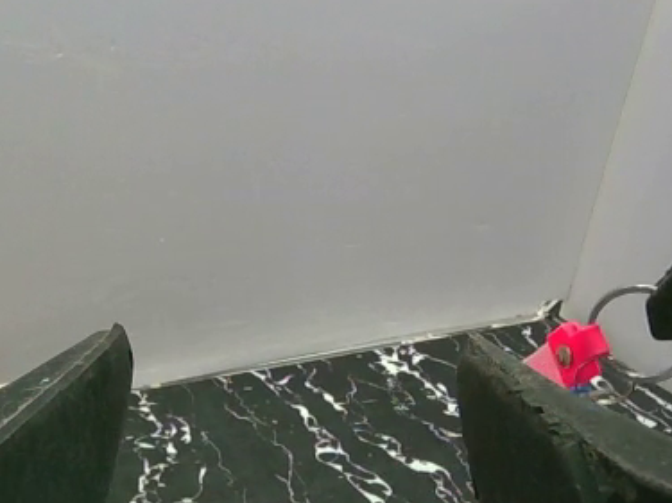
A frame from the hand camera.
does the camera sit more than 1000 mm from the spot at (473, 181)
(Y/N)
N
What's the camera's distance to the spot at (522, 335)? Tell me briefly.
Depth: 816 mm.
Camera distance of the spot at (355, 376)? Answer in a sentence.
I'd estimate 678 mm.
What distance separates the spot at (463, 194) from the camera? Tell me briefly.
768 mm, roughly.
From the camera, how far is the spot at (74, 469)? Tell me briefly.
Close to 111 mm.
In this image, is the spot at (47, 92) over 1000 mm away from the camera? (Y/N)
N
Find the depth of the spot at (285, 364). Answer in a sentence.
I'd say 683 mm.
